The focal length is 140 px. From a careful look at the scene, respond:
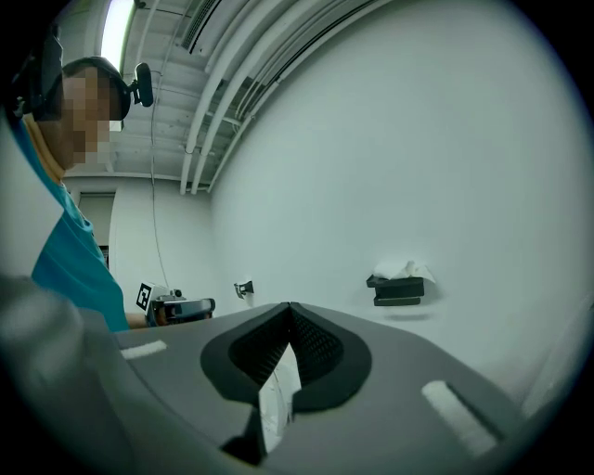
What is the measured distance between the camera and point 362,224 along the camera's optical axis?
1.656 feet

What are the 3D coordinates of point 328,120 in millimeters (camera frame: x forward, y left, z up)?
(573, -157, 573)

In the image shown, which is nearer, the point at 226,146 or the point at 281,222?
the point at 281,222

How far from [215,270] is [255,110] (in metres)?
2.117

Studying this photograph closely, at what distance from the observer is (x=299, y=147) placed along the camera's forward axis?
0.718 metres

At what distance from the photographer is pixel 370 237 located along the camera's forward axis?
483mm

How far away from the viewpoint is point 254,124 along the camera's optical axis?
110.2 cm

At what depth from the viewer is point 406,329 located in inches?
14.51

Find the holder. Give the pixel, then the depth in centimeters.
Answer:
(398, 284), 34.2 centimeters

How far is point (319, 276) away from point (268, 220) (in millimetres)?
512

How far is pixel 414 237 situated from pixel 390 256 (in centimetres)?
10.5

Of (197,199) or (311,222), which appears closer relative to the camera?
(311,222)

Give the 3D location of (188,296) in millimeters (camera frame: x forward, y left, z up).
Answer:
(1621, 1540, -877)

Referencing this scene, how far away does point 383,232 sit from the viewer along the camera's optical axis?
1.470 ft

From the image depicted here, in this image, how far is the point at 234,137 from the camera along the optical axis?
120.7cm

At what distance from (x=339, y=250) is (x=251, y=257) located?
78.8 cm

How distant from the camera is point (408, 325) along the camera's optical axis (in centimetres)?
36.7
